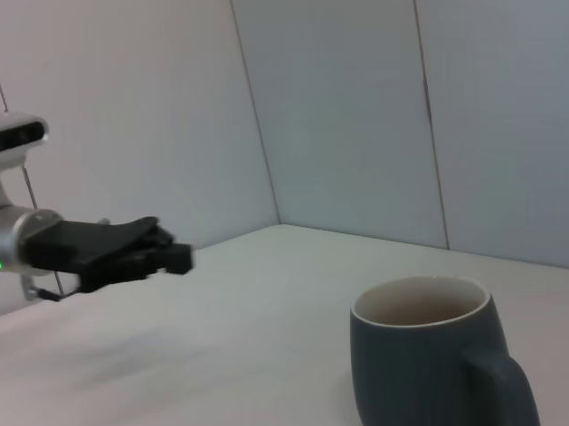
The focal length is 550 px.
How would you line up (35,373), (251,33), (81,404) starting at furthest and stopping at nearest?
1. (251,33)
2. (35,373)
3. (81,404)

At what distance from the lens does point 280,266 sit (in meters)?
0.723

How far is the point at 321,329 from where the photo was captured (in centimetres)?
50.8

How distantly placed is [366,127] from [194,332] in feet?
1.122

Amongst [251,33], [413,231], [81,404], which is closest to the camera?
[81,404]

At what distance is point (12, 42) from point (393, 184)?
0.550 m

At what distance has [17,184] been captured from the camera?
777 mm

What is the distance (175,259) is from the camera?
1.531ft

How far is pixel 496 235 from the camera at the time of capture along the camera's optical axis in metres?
0.594

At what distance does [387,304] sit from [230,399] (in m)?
0.153

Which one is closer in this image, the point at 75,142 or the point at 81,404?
the point at 81,404

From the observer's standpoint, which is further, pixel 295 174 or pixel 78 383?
pixel 295 174

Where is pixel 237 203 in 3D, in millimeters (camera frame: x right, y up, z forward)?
(-81, 17, 942)

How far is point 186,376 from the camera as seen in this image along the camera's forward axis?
0.467 m

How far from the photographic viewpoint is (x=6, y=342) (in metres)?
0.637

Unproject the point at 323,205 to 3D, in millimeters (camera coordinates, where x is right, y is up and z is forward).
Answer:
(60, 11, 848)

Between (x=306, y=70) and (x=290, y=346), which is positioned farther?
(x=306, y=70)

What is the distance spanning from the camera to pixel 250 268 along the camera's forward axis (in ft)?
2.431

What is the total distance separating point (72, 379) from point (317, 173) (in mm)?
462

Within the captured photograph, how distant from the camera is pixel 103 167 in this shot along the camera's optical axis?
828 mm

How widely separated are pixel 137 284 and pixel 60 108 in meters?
0.276

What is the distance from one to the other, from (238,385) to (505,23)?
1.321ft

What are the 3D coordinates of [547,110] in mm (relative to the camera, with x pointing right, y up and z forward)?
(241, 94, 504)
